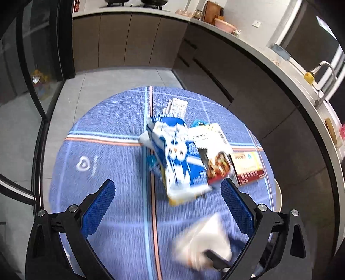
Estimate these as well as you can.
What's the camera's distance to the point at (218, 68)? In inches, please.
33.6in

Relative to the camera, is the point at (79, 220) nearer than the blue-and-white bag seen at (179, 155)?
yes

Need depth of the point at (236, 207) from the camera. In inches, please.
3.1in

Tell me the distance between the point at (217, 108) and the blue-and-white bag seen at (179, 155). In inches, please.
10.9in

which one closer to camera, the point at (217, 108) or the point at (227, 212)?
the point at (227, 212)

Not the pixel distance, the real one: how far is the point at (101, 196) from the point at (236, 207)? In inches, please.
4.0in

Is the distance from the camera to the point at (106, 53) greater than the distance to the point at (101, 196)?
yes

